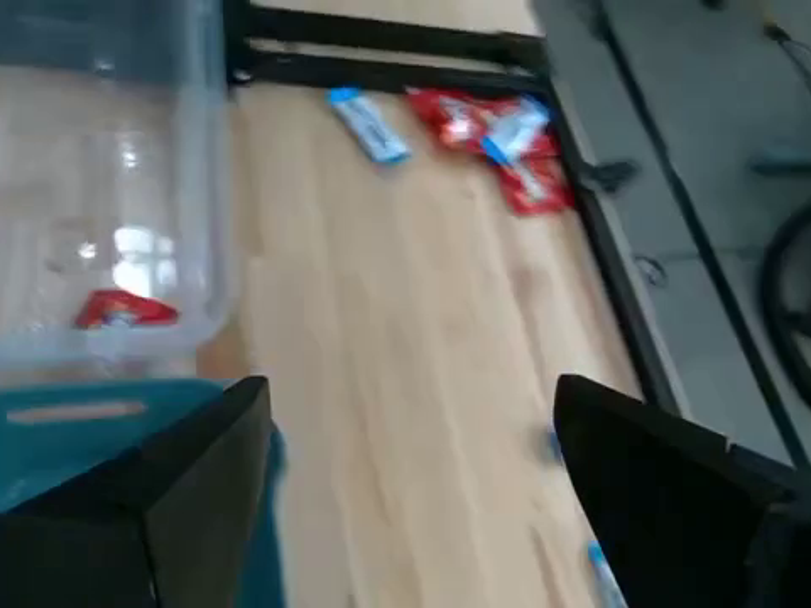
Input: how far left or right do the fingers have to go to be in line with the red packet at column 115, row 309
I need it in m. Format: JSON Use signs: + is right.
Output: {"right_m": -0.18}
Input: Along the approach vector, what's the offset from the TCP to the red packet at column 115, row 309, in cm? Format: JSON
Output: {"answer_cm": 25}
